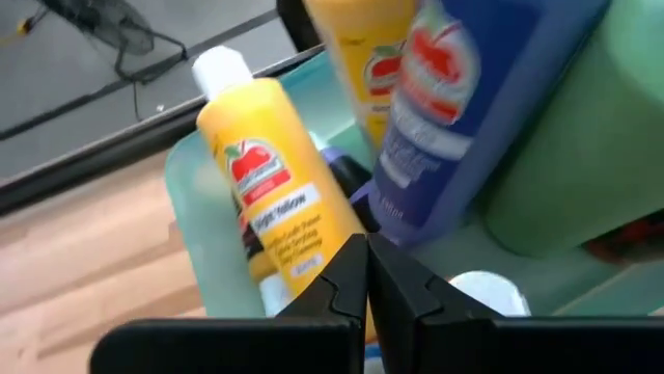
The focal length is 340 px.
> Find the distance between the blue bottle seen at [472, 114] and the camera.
4.1 inches.
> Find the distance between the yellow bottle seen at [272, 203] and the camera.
6.1 inches.
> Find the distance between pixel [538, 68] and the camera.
3.6 inches.
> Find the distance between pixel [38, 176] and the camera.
11.9 inches.
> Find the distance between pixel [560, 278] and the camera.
7.1 inches.
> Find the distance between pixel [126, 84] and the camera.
68.3 inches.
